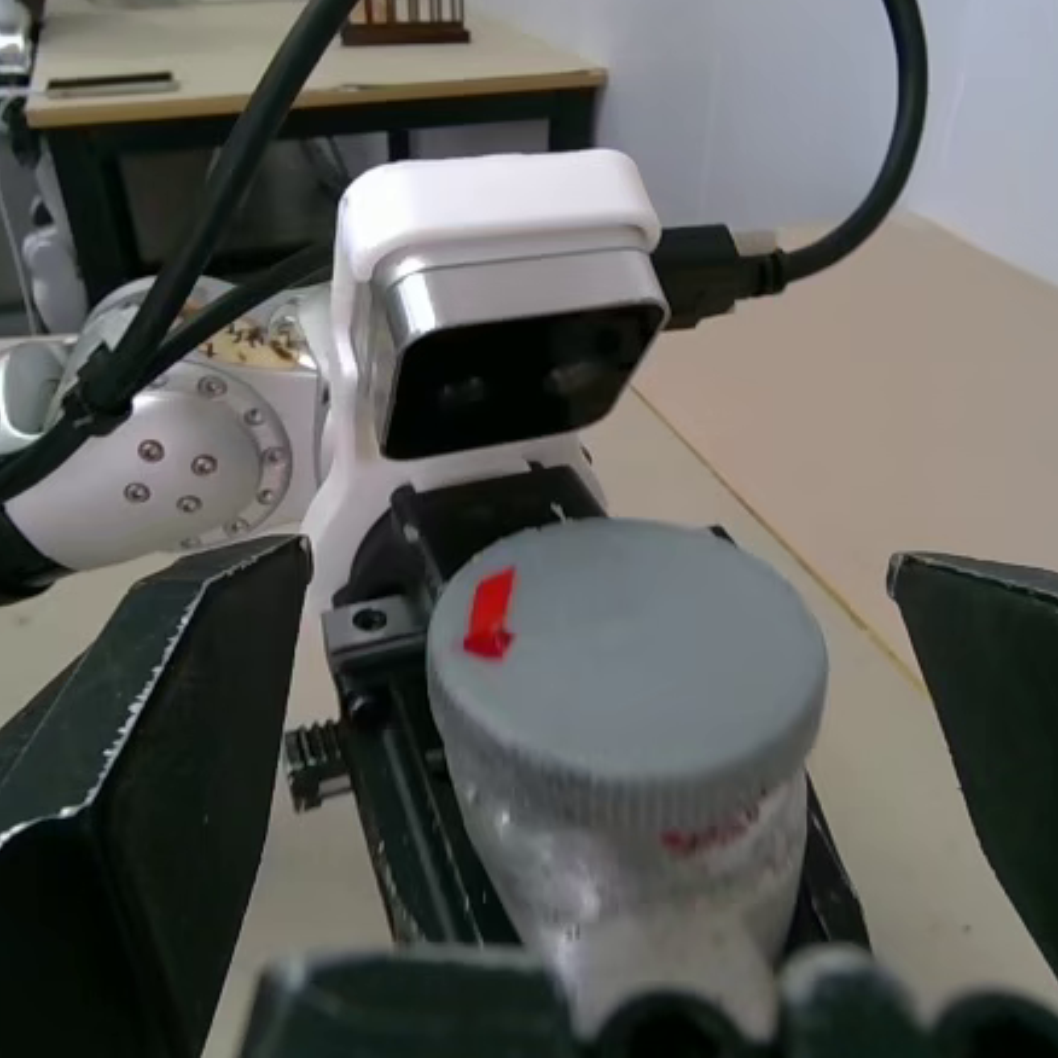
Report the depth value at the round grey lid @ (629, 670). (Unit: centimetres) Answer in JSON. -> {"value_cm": 10.8}
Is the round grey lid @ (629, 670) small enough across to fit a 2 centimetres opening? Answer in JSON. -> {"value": false}
